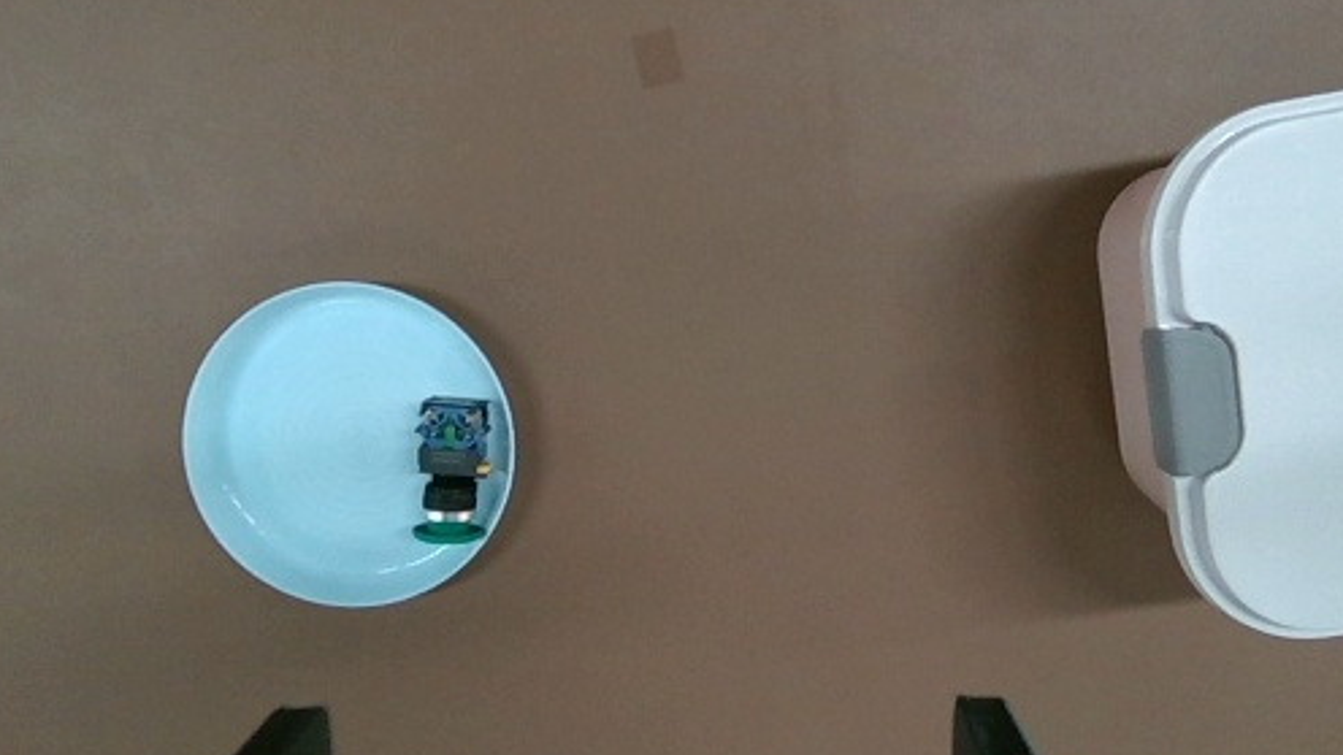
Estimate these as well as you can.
Does the light blue plate stretch wider than 8 cm? Yes
Let me know the depth of the light blue plate. [cm] A rough figure will do. Answer in a sentence. From the viewpoint of this photo, the light blue plate is 60 cm away.
